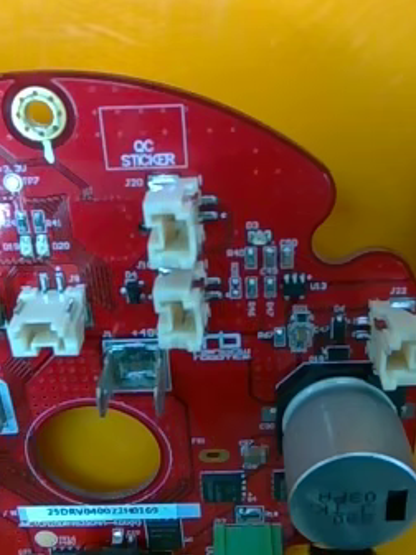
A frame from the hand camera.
Q: What's the depth to the round red circuit board seen at (x=98, y=246) in millimeters? A rough figure will do.
A: About 79 millimeters.
Q: Along the viewing direction, how far away is the point at (x=218, y=241) in millimeters? A rough figure will do.
A: About 78 millimeters.
Q: In the actual world, the round red circuit board seen at (x=98, y=246) is how far from the point at (x=268, y=390) in millimeters? A rough figure will do.
A: About 31 millimeters.
Q: Can you estimate how far the point at (x=60, y=284) is from the point at (x=218, y=241) in millimeters? A rough figure will do.
A: About 20 millimeters.
